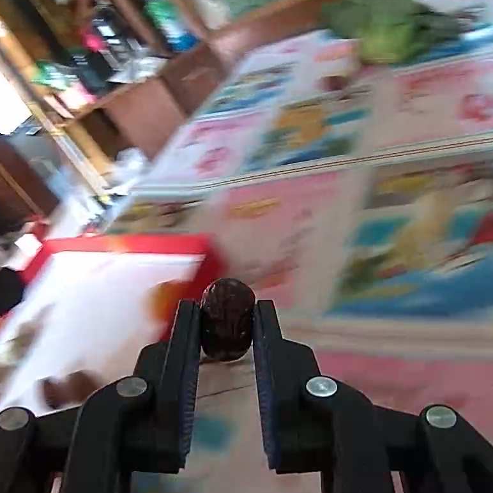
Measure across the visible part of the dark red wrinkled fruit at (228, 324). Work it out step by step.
True size ≈ 2.6 cm
Opposite edges: (228, 278), (228, 361)
Size in pixels = 361 − 278 = 83 px
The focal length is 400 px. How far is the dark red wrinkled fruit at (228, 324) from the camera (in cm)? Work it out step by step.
Depth = focal length × true size / size in pixels = 400 × 2.6 / 83 = 12.5 cm
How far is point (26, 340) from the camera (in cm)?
32.7
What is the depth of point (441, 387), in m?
0.142
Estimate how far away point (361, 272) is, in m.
0.220
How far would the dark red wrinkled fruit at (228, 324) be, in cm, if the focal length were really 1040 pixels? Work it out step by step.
Depth = focal length × true size / size in pixels = 1040 × 2.6 / 83 = 32.6 cm
